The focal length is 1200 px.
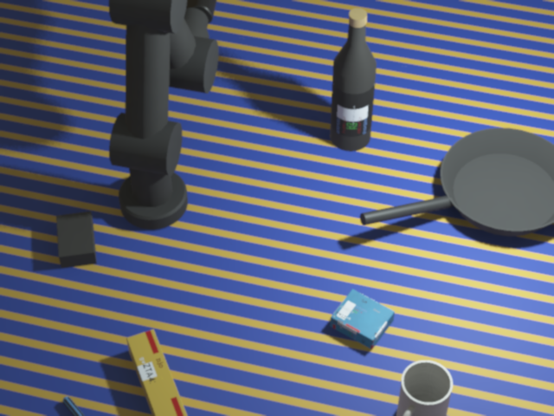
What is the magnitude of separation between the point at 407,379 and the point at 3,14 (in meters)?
1.186

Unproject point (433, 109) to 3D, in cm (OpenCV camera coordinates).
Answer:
(29.7, -18.7, 227.6)

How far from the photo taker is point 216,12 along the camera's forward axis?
2.453 metres

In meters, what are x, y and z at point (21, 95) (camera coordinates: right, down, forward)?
(-0.493, -0.216, 2.304)

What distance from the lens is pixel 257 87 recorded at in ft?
7.600

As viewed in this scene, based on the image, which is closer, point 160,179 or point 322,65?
point 160,179

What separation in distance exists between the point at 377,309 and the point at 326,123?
17.68 inches

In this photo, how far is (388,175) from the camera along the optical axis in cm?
217.2

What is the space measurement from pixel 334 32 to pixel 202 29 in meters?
0.454

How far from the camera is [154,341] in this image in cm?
190.4

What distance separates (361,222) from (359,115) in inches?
8.53

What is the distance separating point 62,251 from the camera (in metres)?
2.024

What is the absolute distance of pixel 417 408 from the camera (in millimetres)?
1774

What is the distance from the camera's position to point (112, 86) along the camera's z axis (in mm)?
2320

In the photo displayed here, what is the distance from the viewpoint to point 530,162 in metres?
2.185

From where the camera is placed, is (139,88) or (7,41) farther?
(7,41)

